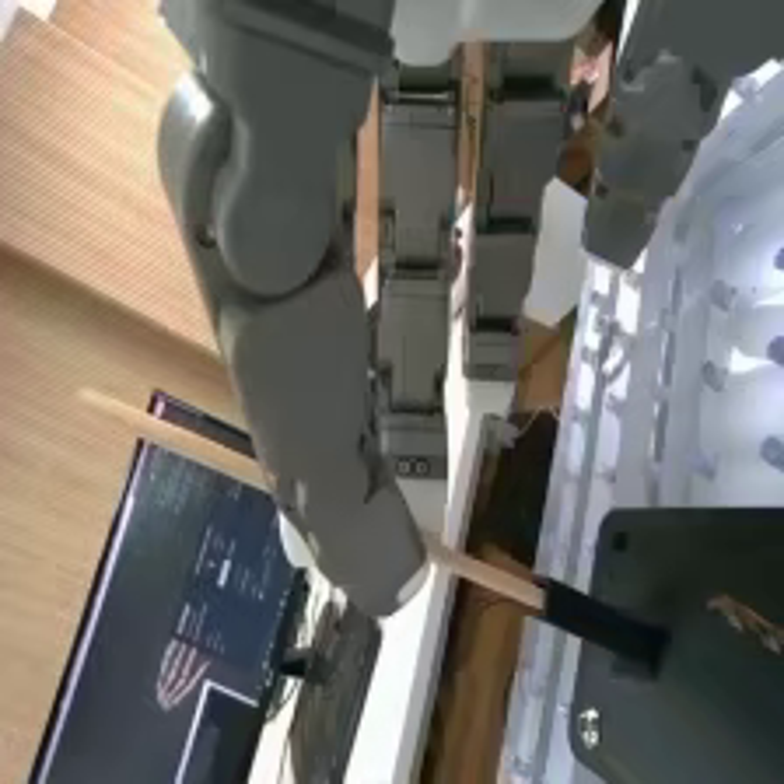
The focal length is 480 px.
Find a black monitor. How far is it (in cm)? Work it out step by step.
Pixel: (194, 610)
Endpoints: (84, 610), (277, 673)
Size in the image = sqrt((277 - 84)^2 + (673 - 610)^2) = 203 px
True size: about 32.5 cm
Distance = focal length * true size / size in the image = 480 * 32.5 / 203 = 76.8 cm
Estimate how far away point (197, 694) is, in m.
0.78
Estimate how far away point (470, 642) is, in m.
1.79
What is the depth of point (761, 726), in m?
0.12
